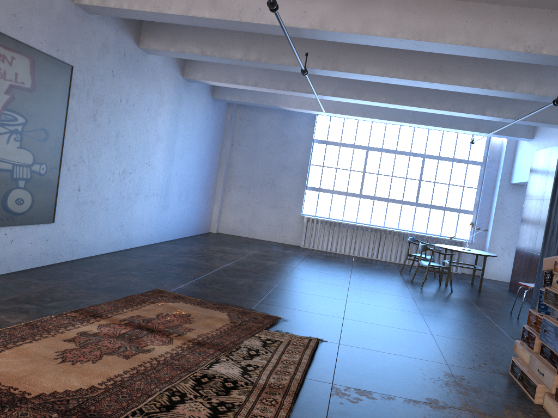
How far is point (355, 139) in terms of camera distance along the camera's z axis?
43.4ft

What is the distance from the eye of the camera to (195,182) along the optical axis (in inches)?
463

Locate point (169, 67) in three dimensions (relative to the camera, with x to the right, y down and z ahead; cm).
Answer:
(-251, -294, 930)

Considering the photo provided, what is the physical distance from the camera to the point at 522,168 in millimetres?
11407

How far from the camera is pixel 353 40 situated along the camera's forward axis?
603cm

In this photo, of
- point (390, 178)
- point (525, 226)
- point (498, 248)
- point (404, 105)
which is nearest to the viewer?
point (404, 105)

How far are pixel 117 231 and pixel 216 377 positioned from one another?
17.8 feet

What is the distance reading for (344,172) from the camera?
13311 mm

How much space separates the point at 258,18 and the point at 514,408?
5028 millimetres

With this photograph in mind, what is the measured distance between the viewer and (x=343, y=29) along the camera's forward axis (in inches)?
228

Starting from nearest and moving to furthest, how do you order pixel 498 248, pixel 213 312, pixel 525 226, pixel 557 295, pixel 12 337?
pixel 12 337 → pixel 557 295 → pixel 213 312 → pixel 525 226 → pixel 498 248

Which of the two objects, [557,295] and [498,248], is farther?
[498,248]

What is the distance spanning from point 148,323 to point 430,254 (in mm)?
9527

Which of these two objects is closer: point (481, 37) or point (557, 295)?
point (557, 295)

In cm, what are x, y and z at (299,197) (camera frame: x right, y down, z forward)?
(0, -60, 1338)

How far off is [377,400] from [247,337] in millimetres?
1471

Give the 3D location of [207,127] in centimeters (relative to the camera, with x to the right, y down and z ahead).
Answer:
(-228, -230, 1198)

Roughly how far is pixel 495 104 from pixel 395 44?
416 cm

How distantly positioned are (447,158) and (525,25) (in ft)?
24.8

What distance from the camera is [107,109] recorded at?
292 inches

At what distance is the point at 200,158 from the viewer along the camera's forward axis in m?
11.8

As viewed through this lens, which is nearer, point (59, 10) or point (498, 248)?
point (59, 10)

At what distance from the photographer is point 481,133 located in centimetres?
1118
